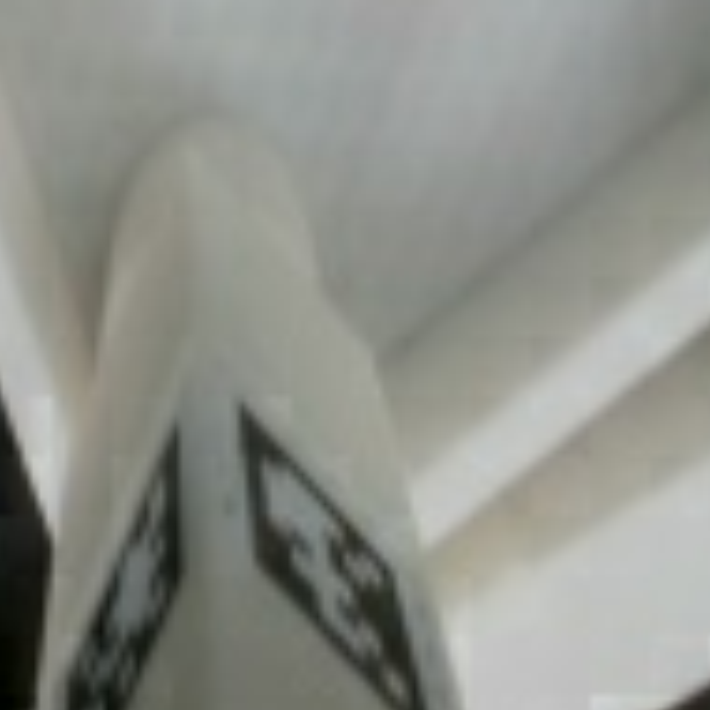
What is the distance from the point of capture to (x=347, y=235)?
0.620ft

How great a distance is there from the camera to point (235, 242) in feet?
0.476

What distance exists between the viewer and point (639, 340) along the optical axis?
0.566 ft

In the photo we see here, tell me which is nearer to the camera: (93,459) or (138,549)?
(138,549)

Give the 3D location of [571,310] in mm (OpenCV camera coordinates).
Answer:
(32, -4, 177)

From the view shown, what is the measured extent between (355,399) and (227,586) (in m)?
0.056

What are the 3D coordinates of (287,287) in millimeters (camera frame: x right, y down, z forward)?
(-9, -5, 150)

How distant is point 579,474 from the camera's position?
7.16 inches

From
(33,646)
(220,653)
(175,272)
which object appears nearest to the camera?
(220,653)

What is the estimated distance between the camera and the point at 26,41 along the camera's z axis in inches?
6.92

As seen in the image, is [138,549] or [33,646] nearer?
[138,549]

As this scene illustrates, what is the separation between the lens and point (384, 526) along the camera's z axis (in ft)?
0.415

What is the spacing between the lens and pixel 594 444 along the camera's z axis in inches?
7.24

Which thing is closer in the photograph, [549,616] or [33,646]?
[549,616]

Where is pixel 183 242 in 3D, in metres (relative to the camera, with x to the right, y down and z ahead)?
(-0.021, -0.008, 0.141)

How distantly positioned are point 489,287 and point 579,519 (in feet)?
0.085

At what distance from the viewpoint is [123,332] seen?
6.02 inches

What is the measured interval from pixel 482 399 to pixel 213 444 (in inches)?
3.03

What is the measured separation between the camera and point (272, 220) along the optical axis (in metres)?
0.170

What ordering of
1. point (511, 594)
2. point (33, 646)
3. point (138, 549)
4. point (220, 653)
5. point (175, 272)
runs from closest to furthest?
point (220, 653)
point (138, 549)
point (175, 272)
point (511, 594)
point (33, 646)

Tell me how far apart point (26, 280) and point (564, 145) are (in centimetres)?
8.6
